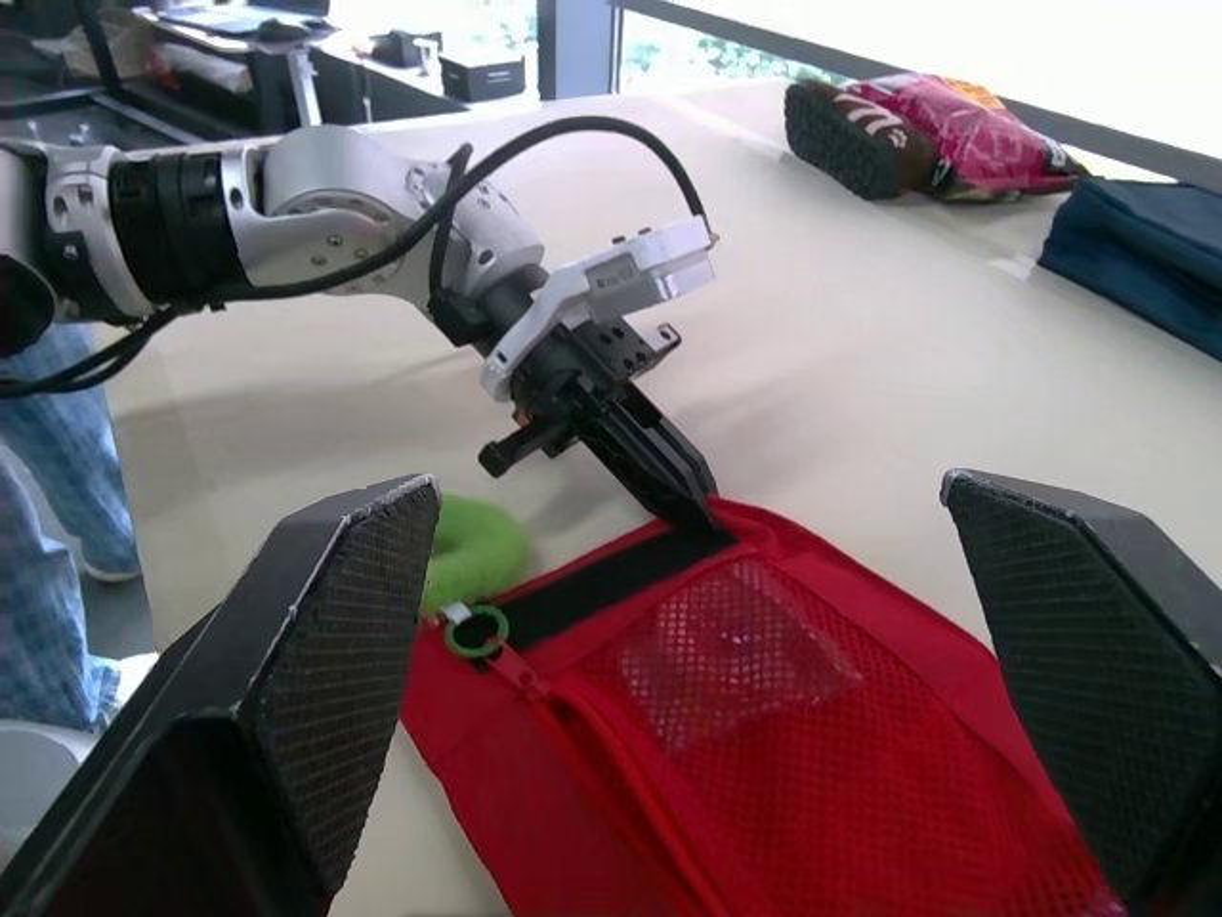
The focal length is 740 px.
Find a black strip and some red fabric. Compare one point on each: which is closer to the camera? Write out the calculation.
Black strip: pixel (558, 606), depth: about 27.8 cm
Red fabric: pixel (770, 736), depth: about 23.6 cm
Depths: 23.6 < 27.8
Answer: red fabric
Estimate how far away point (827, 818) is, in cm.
21.7
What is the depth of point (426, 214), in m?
0.301
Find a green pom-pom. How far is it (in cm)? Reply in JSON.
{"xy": [482, 545], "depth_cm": 28.6}
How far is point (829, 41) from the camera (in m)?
0.944
